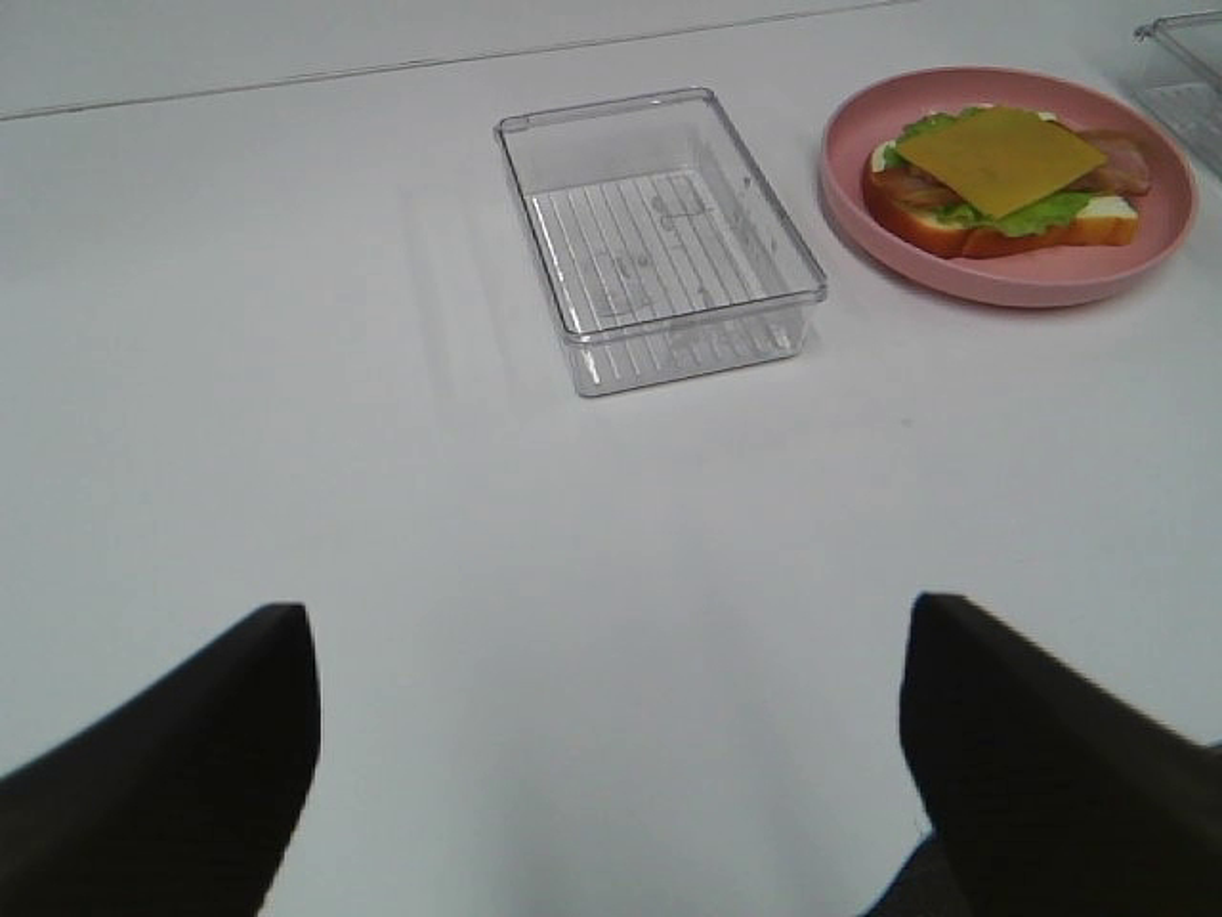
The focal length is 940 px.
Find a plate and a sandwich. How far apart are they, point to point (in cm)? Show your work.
Plate: at (1066, 276), depth ≈ 52.4 cm
Sandwich: at (986, 180), depth ≈ 53.3 cm
Gap in the image plane ≈ 6.8 cm
Depth gap = 53.3 − 52.4 = 0.9 cm
Distance = √(gap in the image plane² + depth gap²) = √(6.8² + 0.9²) = 6.9 cm
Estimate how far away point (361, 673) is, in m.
0.379
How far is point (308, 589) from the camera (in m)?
0.404
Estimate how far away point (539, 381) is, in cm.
48.3
